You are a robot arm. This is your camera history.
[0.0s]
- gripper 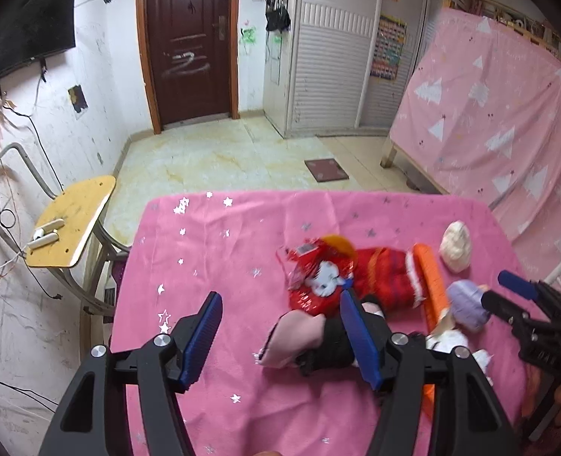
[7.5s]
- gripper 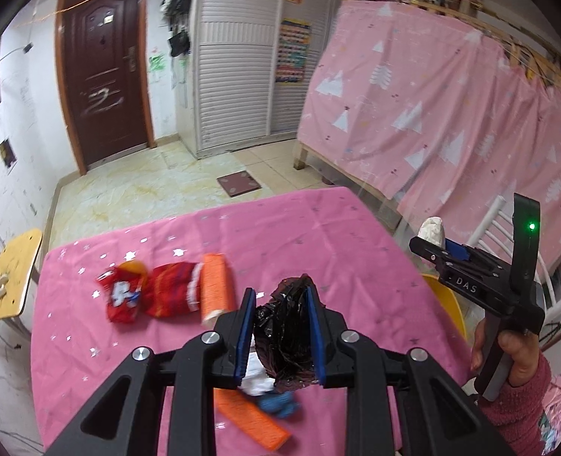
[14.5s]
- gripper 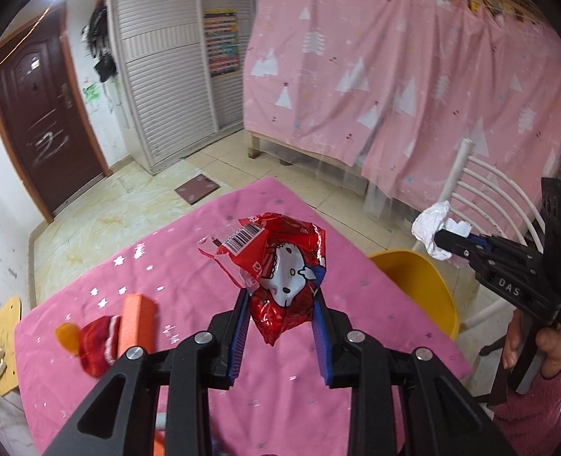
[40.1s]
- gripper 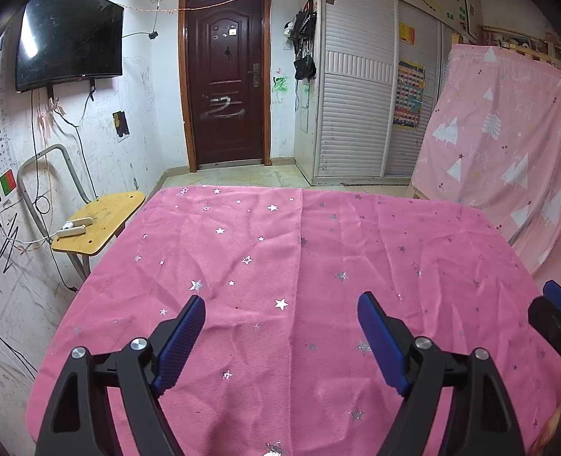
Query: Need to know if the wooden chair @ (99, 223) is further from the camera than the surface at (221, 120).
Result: no
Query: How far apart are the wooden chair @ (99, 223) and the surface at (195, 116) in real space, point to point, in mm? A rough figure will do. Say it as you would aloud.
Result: one thousand eight hundred sixty millimetres
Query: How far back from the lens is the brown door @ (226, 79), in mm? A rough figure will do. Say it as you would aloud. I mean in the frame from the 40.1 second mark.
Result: one thousand nine hundred thirty-three millimetres
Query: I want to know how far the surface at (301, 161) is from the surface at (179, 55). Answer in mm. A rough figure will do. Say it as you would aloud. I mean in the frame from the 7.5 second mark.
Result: one thousand four hundred twenty-seven millimetres
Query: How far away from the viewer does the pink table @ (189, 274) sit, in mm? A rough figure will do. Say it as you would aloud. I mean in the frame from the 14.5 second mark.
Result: two hundred fifty-eight millimetres
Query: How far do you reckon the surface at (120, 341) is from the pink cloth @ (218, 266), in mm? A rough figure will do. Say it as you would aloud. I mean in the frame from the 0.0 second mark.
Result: one hundred nineteen millimetres
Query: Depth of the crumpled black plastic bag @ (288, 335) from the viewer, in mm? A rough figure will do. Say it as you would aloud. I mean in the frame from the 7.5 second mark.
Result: ninety-seven millimetres
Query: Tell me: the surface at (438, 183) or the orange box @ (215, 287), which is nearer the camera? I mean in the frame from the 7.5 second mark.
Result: the orange box @ (215, 287)
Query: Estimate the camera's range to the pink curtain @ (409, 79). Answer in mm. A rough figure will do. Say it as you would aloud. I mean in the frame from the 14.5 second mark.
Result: eight hundred fifty-five millimetres
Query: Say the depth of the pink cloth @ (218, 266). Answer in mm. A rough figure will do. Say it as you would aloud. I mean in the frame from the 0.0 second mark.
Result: two hundred six millimetres
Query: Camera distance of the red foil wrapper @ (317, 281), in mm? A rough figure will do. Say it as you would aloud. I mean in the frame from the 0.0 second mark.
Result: one hundred seventy-two millimetres
